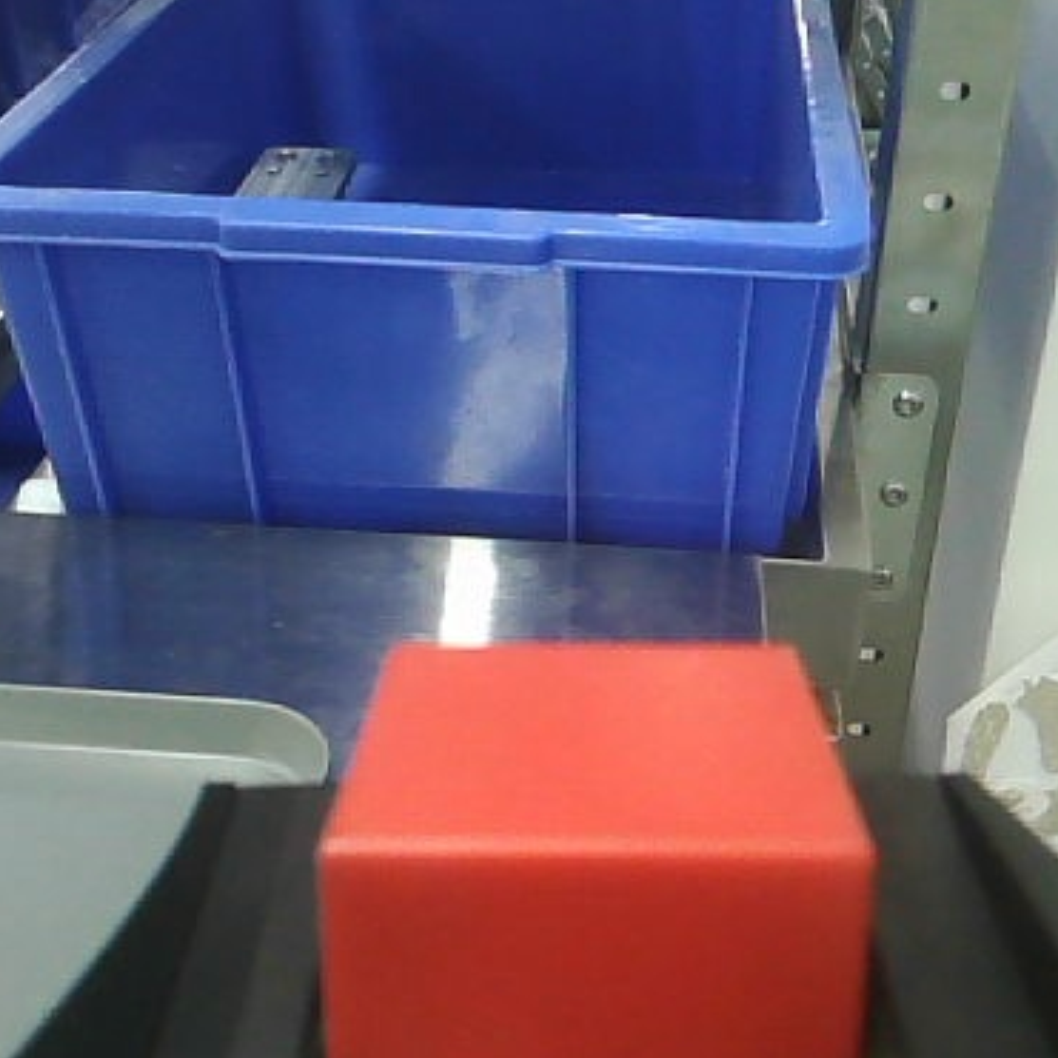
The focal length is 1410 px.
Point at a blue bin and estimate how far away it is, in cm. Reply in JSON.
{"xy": [429, 226], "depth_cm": 51.2}
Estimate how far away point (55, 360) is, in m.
0.56
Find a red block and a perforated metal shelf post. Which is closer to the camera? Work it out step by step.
Red block: at (591, 925), depth ≈ 8.1 cm
Perforated metal shelf post: at (942, 226), depth ≈ 64.8 cm
Depths: 8.1 < 64.8
Answer: red block
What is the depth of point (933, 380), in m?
0.68
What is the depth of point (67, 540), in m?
0.57
